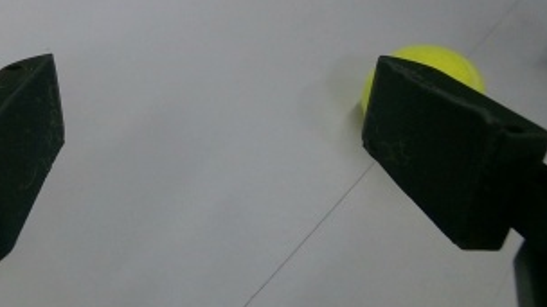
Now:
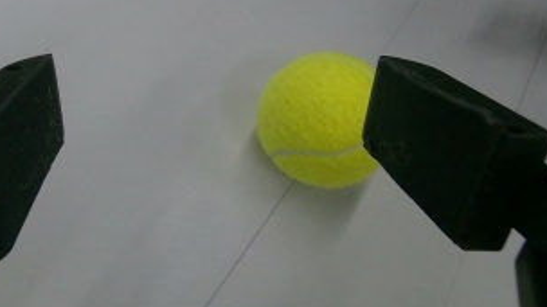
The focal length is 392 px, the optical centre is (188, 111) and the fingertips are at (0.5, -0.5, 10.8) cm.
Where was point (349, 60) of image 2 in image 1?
[456, 54]
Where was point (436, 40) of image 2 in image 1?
[508, 61]
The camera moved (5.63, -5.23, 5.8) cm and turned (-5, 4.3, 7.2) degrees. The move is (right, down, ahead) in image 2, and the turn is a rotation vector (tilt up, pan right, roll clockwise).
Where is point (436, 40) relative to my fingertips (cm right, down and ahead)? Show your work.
Match in image 1: (508, 61)
Lens distortion: small
Without the rotation = (508, 61) rotated by (5, -4.3, -7.2) degrees = (457, -7)
Disparity in y = -7 - 40 = -47 px
Pixels from centre = -7 - 111 = -118 px
Depth = (focal length * move down - pixels from centre * move ahead) / disparity = (392 * (-5.23) - (-118) * 5.8) / (-47) = (-2050.16 - (-684.4)) / (-47) = -1365.76 / (-47) = 29.1 cm
Right of the camera ≈ 18.6 cm
Down from the camera ≈ -5.4 cm
From the fingertips = (right, down, depth) - fingertips = (18.6, -5.4, 29.1) - (0.5, -0.5, 10.8) = (18.1, -4.9, 18.3) cm
Would the fingertips close on that exact spot? no
